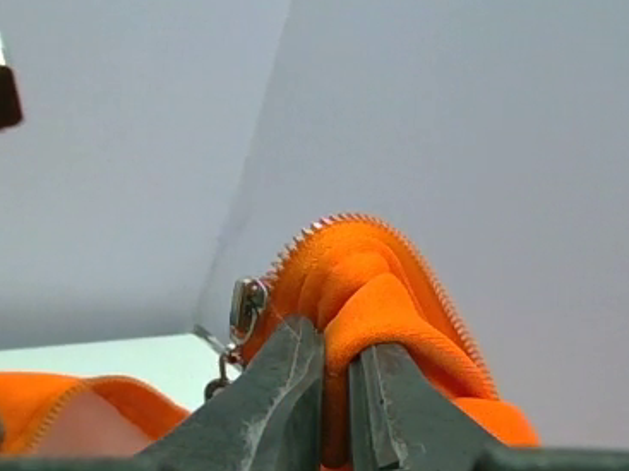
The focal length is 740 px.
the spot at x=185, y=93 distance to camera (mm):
895
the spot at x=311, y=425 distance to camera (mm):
105
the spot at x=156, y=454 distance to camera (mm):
82
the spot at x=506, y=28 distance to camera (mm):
730
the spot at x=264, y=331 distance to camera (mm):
153
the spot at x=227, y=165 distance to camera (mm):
983
